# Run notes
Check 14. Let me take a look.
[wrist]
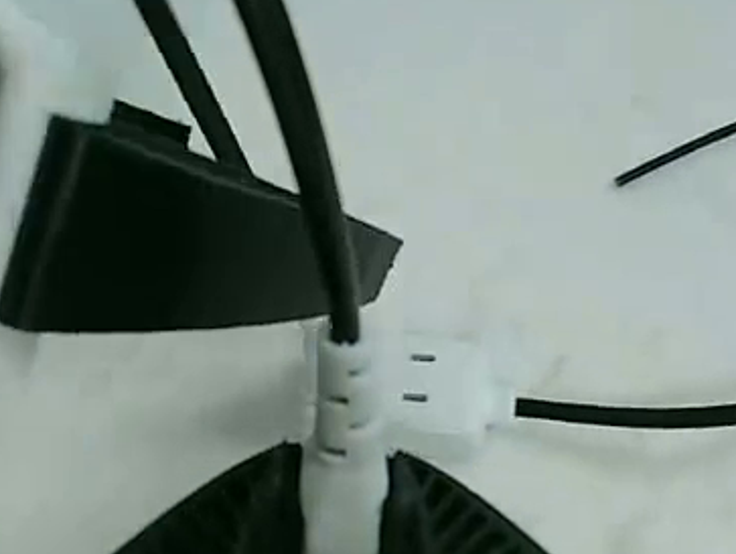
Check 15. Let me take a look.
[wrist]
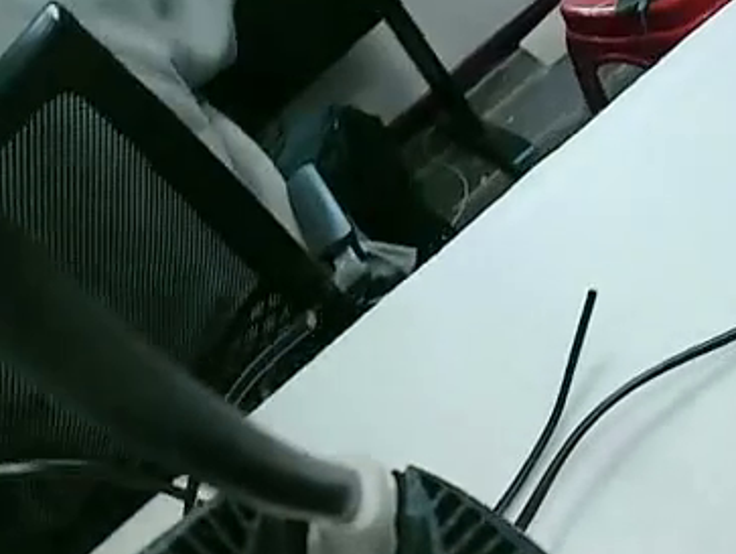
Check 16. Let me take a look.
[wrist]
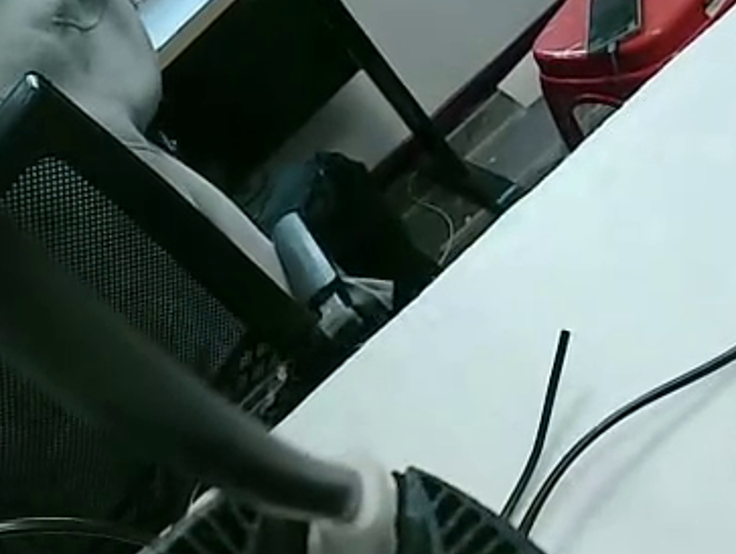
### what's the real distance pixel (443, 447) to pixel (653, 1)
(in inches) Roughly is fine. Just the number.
35

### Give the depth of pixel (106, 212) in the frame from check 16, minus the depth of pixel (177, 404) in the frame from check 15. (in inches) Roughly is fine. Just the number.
21

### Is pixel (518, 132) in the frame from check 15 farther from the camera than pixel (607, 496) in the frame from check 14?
yes

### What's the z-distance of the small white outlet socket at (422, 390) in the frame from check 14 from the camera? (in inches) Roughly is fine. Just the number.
9

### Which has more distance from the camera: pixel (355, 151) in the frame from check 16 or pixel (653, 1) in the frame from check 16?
pixel (355, 151) in the frame from check 16

